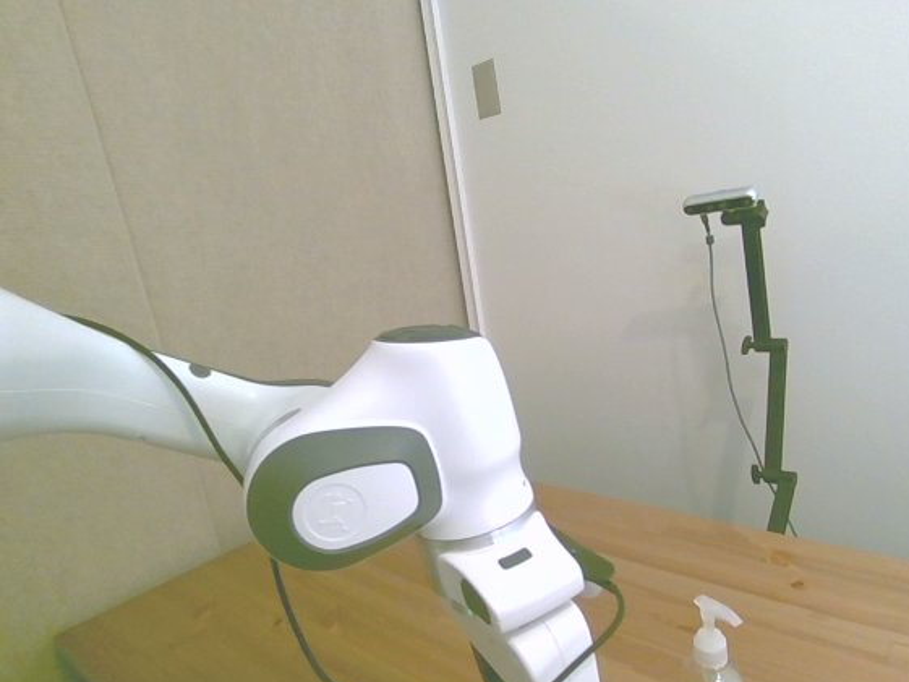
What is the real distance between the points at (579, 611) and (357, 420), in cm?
17.9
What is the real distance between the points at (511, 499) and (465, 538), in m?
0.038
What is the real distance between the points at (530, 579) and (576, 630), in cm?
4.2
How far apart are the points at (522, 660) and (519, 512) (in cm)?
8.9
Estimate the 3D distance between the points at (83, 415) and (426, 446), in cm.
21.4
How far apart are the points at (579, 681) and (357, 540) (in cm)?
15.9
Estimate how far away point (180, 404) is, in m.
0.426
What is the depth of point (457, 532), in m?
0.407
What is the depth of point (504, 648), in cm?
42.8
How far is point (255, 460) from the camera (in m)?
0.380
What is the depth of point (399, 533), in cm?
37.3
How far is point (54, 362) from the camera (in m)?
0.353
